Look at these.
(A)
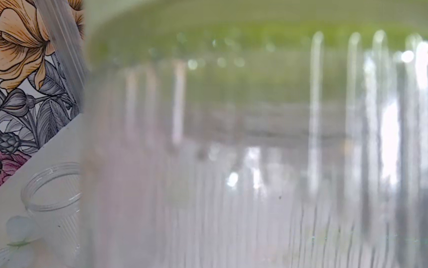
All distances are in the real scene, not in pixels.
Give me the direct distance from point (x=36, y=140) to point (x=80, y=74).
16.3 centimetres
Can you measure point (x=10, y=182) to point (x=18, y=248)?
15.9 centimetres
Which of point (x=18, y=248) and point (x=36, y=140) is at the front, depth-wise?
point (x=18, y=248)
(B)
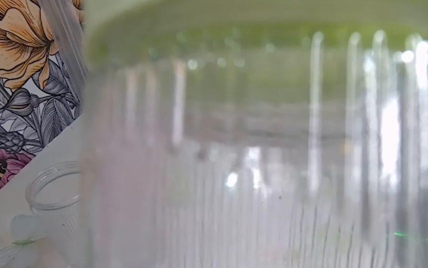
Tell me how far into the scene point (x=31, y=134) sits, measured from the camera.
77.4 centimetres
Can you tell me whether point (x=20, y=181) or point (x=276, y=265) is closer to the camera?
point (x=276, y=265)
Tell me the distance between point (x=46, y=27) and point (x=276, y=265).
80.7 centimetres
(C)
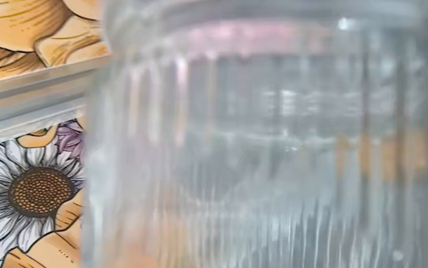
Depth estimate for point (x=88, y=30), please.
42.1 centimetres
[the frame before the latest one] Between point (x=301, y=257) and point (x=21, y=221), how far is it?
62.8 centimetres
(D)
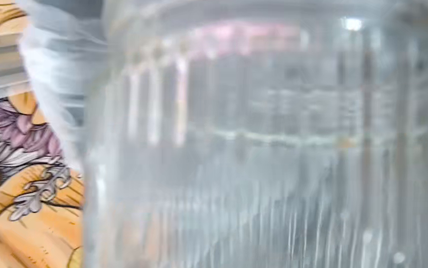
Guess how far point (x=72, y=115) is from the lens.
13.0 centimetres
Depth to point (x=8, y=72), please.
41.1 centimetres
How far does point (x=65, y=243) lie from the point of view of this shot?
34.6 centimetres
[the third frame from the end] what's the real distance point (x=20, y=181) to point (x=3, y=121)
10.1 centimetres
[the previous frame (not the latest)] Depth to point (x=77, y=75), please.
43.9 centimetres
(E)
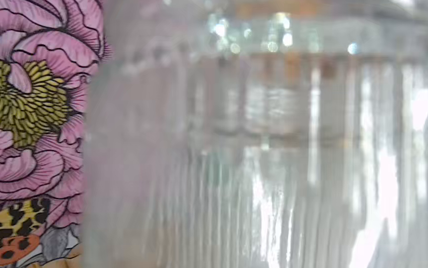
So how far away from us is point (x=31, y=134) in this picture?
43.8 centimetres
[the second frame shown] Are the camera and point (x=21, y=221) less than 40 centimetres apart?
no
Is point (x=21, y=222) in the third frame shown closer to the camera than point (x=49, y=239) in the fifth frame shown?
yes
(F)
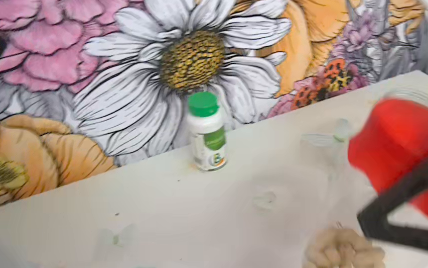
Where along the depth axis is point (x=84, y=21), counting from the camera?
46.8 centimetres
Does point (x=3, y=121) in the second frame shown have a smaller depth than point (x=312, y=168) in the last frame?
no
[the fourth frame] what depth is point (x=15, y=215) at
35.1 centimetres
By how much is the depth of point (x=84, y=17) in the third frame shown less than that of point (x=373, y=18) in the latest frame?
21.4 centimetres
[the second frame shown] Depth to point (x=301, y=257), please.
9.3 centimetres
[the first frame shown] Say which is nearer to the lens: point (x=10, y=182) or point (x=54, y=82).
point (x=10, y=182)
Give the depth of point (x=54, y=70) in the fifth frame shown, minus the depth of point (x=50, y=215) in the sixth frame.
-6.7 centimetres
